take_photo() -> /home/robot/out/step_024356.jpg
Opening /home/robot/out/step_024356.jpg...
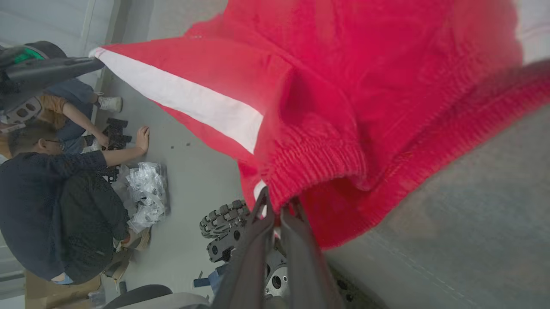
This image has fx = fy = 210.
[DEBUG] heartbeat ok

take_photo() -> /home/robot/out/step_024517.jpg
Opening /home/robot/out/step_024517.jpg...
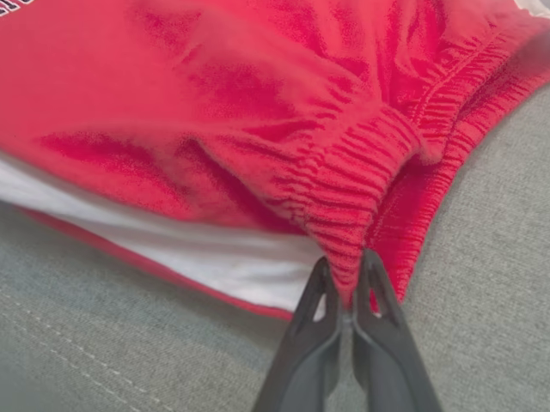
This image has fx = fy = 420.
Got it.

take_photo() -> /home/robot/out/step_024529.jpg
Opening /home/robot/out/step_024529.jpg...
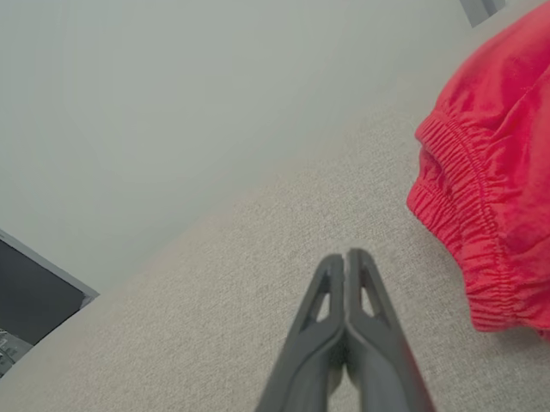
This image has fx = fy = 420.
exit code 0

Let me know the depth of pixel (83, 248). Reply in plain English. Its depth is about 936 millimetres.
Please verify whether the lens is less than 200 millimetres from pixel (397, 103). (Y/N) N
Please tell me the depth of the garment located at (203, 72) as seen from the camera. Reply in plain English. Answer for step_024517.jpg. Looks like 176 millimetres.
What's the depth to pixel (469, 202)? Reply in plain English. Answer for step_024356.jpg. Estimated at 119 millimetres.
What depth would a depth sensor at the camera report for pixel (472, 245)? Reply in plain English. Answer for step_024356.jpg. Roughly 118 millimetres from the viewpoint.
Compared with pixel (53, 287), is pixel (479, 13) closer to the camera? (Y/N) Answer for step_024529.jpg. Y
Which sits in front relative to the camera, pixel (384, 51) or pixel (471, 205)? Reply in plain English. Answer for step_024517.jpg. Should be pixel (471, 205).
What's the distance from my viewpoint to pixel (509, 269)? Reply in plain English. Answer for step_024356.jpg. The depth is 108 millimetres.
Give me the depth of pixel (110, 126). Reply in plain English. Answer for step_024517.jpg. Roughly 154 millimetres from the viewpoint.
